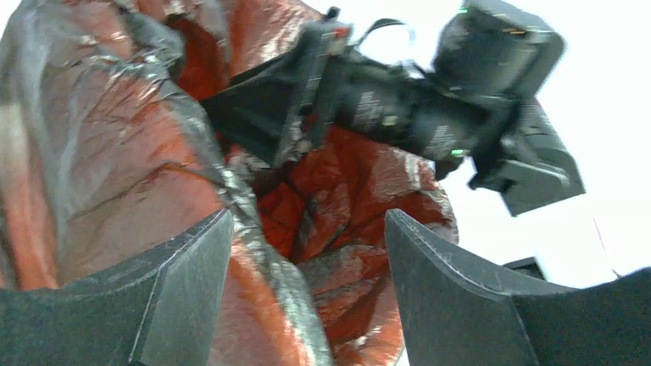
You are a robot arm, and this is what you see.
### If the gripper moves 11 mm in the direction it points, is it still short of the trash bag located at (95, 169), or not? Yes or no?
Yes

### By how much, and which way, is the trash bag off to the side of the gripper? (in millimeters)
100 to the left

